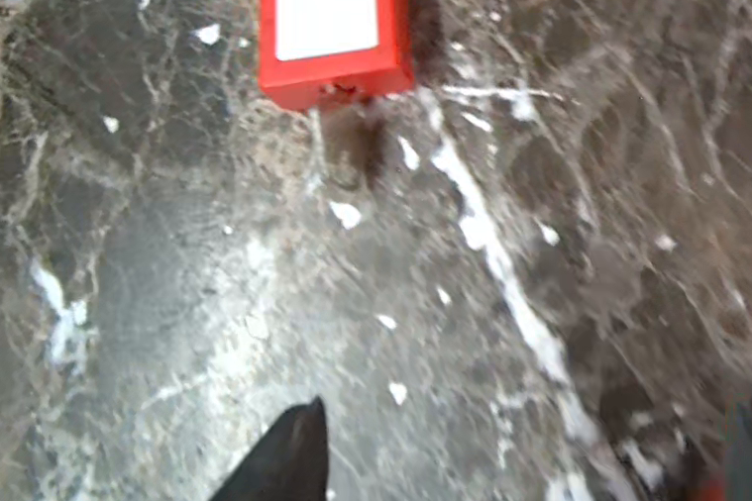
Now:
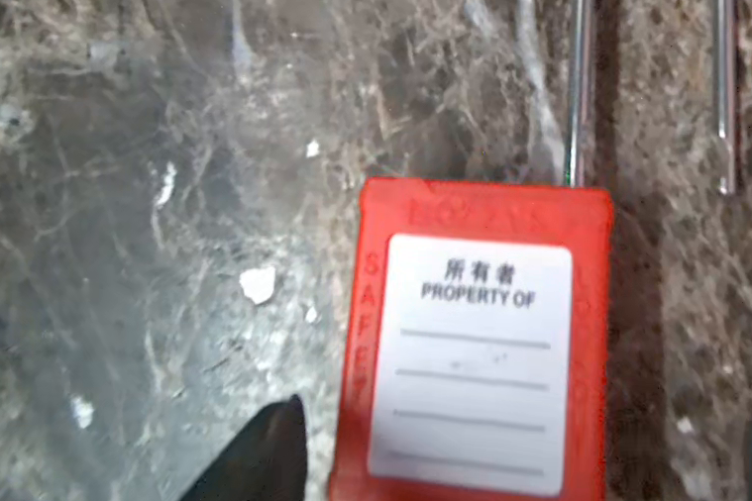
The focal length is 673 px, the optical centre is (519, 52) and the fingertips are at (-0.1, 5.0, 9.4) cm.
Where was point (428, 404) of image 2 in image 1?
[304, 26]
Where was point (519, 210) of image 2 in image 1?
out of view
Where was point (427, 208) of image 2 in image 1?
out of view
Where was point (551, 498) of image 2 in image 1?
[373, 48]
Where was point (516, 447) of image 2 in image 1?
[353, 33]
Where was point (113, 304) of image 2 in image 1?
[121, 64]
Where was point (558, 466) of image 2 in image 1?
[375, 35]
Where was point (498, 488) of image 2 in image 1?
[345, 51]
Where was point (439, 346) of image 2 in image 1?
out of view
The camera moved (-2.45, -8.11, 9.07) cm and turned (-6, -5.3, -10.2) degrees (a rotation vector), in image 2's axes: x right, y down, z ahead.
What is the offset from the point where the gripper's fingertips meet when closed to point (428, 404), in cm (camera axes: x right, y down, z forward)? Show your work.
In image 1: (304, 26)
Lens distortion: small
Corrected for the turn = (304, 26) rotated by (6, 5.3, 10.2) degrees = (382, -75)
Disparity in y = -75 − 404 = -479 px
Pixels from centre = -75 − 52 = -127 px
Depth = (focal length × move down − pixels from centre × move ahead) / disparity = (673 × (-8.11) − (-127) × 9.07) / (-479) = (-5458.03 − (-1151.89)) / (-479) = -4306.14 / (-479) = 9.0 cm
Right of the camera ≈ -1.2 cm
Down from the camera ≈ 4.4 cm
From the fingertips = (right, down, depth) − fingertips = (-1.2, 4.4, 9.0) − (-0.1, 5.0, 9.4) = (-1.1, -0.6, -0.4) cm
Is that point where the fingertips would close? yes
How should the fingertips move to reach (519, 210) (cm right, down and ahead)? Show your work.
In image 1: out of view, so can't triangulate
Estimated depth ≈ 10.0 cm
Right of the camera = (x − centre x) × depth / focal length = (519 − 519) × 10.0 / 673 = 0.0 cm
Down from the camera = (y − centre y) × depth / focal length = (210 − 52) × 10.0 / 673 = 2.3 cm
From the fingertips = (right, down, depth) − fingertips = (0.0, 2.3, 10.0) − (-0.1, 5.0, 9.4) = (0.1, -2.7, 0.6) cm
Is that point where the fingertips would close? no
